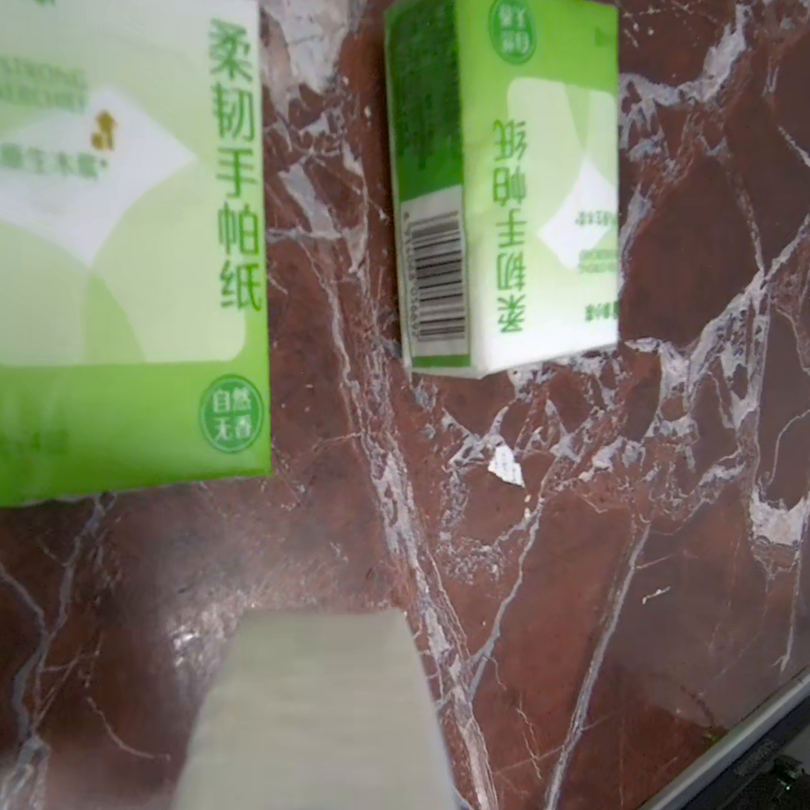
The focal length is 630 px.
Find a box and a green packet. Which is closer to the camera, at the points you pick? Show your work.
Box: at (500, 53), depth ≈ 12.5 cm
Green packet: at (67, 64), depth ≈ 8.5 cm
Depths: 8.5 < 12.5
Answer: green packet
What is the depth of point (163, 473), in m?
0.10
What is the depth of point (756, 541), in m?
0.28
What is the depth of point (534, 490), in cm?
19.4
